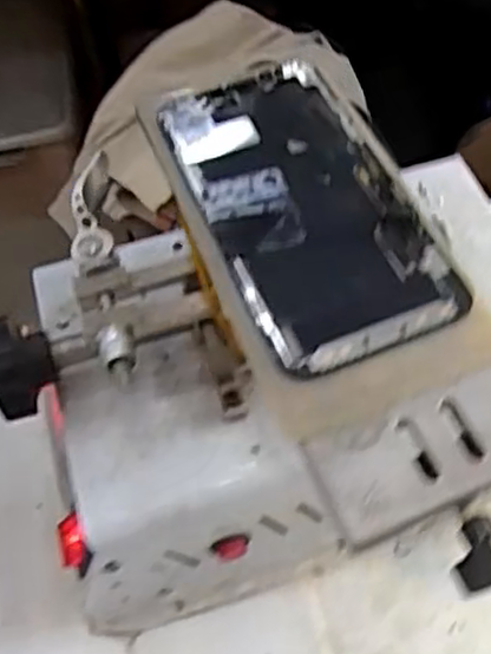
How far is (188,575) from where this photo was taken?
1.175 feet

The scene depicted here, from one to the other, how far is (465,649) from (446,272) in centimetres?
17.7

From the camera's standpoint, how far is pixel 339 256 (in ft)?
0.92

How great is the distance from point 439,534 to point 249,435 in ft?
0.38

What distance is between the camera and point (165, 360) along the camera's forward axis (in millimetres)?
347

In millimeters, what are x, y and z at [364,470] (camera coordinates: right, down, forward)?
(35, 41, 234)

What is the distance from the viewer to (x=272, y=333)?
0.26 meters

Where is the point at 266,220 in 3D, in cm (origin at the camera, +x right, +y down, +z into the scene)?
(0.8, -3.8, 29.2)

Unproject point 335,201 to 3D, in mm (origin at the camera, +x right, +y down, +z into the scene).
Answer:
(34, -46, 296)

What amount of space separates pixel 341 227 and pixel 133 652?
0.20 m

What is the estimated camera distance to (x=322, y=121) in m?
0.32

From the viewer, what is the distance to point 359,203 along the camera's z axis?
0.960 ft

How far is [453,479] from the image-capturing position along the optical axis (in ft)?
0.75

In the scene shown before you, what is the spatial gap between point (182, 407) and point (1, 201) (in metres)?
1.30

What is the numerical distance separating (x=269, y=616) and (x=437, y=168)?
22.4 cm

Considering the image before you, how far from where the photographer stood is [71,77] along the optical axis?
1413mm

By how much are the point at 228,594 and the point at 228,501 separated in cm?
7.4

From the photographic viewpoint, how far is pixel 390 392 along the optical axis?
24.8 cm
